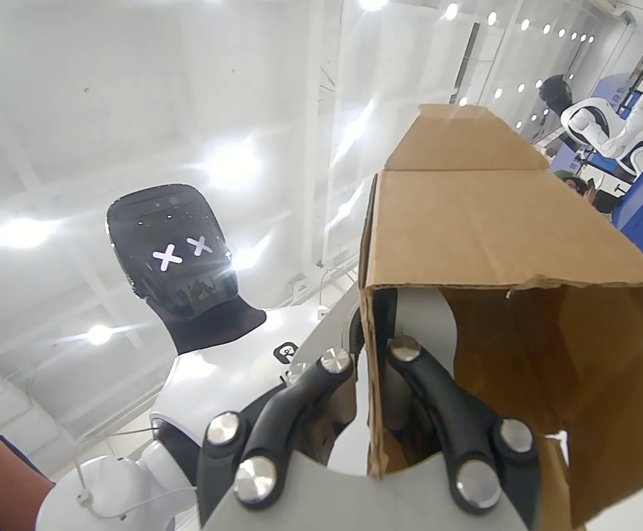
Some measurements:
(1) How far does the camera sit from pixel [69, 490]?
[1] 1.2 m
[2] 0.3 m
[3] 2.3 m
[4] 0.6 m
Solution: 2
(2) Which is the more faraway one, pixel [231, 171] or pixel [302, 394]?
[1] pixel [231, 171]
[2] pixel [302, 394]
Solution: 1
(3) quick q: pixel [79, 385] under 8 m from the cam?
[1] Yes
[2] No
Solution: 1
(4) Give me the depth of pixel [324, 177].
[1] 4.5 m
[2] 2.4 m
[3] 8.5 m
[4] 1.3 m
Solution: 1
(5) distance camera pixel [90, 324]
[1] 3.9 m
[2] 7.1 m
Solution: 1
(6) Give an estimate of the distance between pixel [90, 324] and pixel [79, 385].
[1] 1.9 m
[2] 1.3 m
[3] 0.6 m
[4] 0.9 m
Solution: 4
